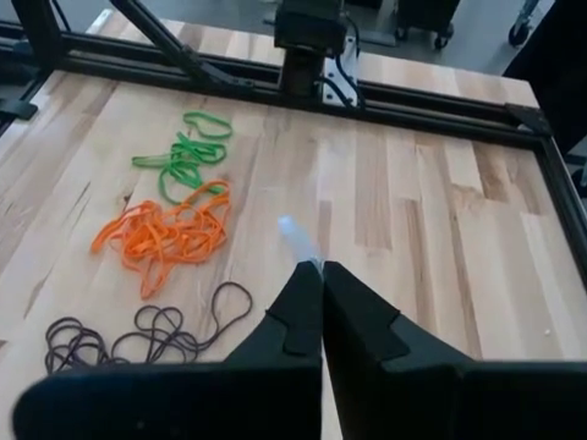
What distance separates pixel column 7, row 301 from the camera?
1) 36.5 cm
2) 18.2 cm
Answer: 1
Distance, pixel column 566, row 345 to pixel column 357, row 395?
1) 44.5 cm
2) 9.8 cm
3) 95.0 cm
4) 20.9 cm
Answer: 1
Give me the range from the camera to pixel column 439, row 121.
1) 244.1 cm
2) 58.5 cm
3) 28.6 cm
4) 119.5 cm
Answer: 2
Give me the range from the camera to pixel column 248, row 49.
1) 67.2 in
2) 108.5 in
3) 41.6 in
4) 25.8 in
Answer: 4
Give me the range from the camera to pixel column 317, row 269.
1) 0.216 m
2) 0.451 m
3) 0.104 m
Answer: 3
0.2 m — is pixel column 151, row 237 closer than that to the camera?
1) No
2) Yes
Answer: 1
